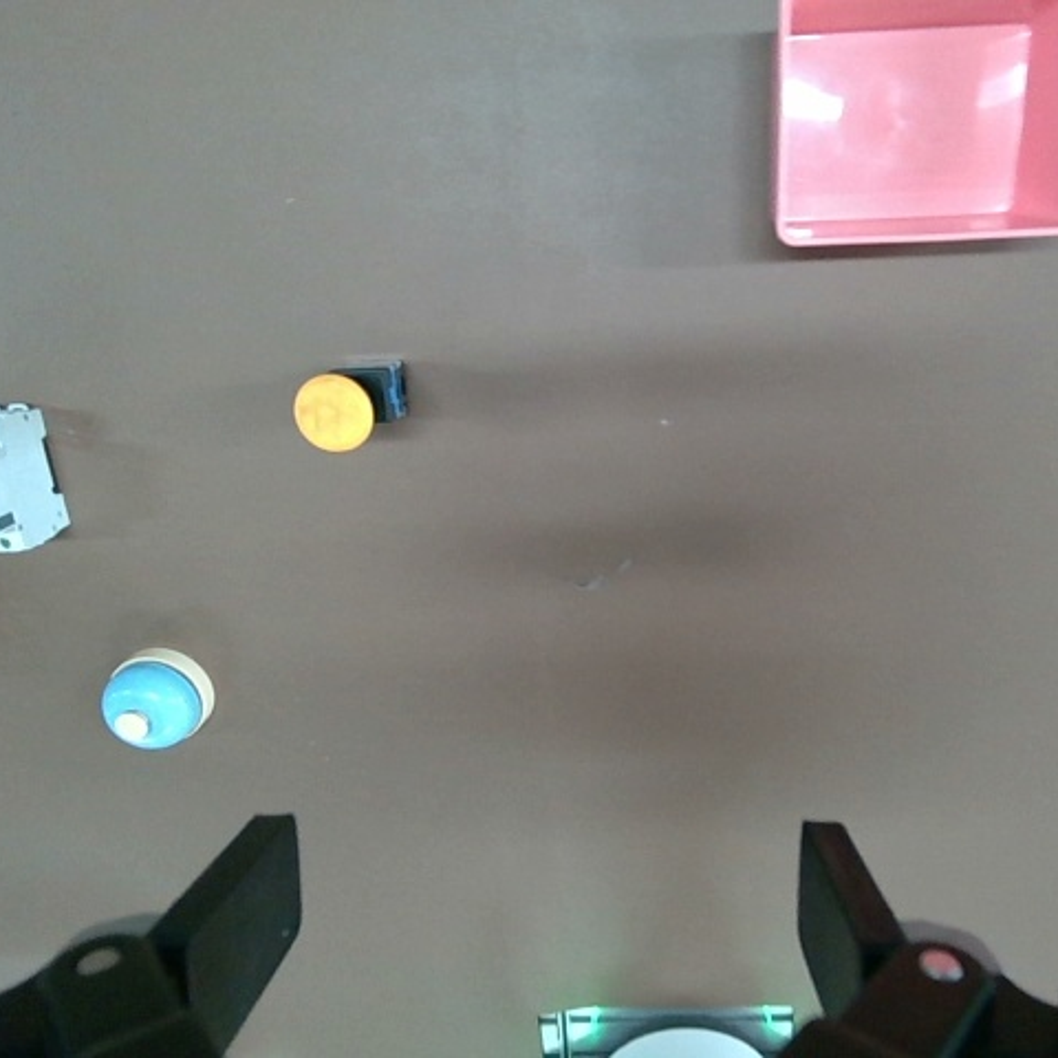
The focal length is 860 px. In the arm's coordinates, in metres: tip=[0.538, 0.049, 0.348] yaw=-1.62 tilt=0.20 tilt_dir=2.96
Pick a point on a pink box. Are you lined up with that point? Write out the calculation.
Pink box: pixel (942, 122)
Spot straight below the gripper: (604, 443)
Gap right in the picture ~ 0.178 m
Gap up in the picture ~ 0.171 m
Picture right, in the arm's axes = (cos(yaw), sin(yaw)) = (cos(-1.62), sin(-1.62)) = (-0.049, -0.999)
Picture up, in the arm's axes = (-sin(yaw), cos(yaw)) = (0.999, -0.049)
Move = gap right * picture right + gap up * picture up = 0.178 * (-0.049, -0.999) + 0.171 * (0.999, -0.049) = (0.162, -0.186) m
Goal = tip + move = (0.538, 0.049) + (0.162, -0.186) = (0.700, -0.137) m
Distance to move = sqrt(0.162**2 + (-0.186)**2) = 0.247 m
Lined up (within 0.02 m)? 0.247 >= 0.02, so no
